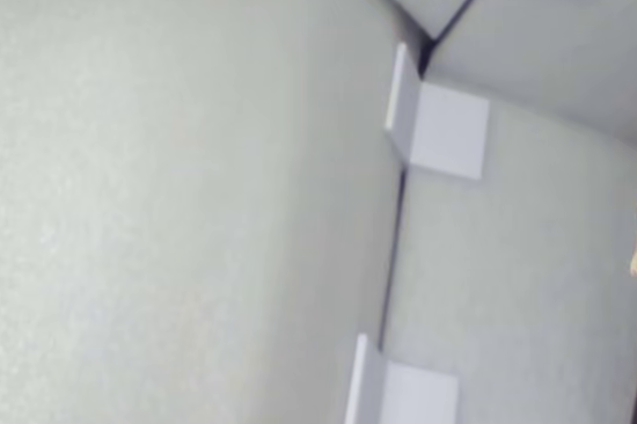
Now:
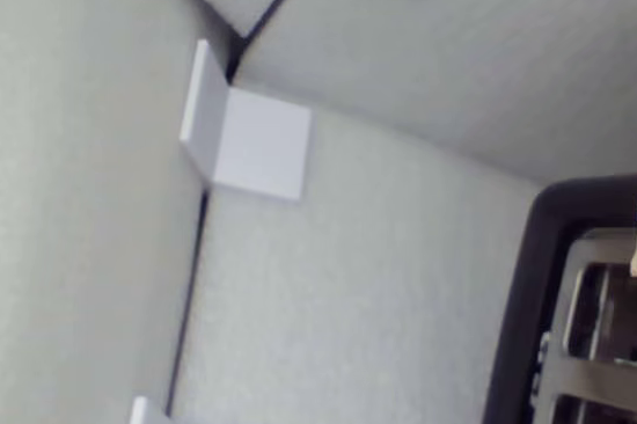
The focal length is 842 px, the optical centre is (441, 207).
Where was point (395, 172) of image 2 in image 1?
[562, 155]
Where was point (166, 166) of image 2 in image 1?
[375, 152]
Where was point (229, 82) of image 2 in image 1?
[421, 78]
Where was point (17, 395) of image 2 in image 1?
[281, 327]
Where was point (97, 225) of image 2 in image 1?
[328, 200]
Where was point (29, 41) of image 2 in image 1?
[281, 58]
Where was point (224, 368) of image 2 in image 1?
[419, 320]
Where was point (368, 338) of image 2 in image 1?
[538, 301]
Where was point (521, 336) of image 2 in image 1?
out of view
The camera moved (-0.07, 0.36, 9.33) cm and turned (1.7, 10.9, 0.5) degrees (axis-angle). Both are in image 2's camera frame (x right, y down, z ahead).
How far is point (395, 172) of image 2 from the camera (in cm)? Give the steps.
Same point in image 1: (562, 155)
Lens distortion: small
Corrected for the turn = (562, 155) rotated by (-1.7, -10.9, -0.5) degrees = (401, 180)
Shift in y = 180 - 172 = 8 px, too small to triangulate
Estimated depth ≈ 68.2 cm
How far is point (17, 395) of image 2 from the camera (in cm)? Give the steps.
Same point in image 1: (281, 327)
Lens distortion: too large to triangulate
Estimated depth ≈ 37.4 cm
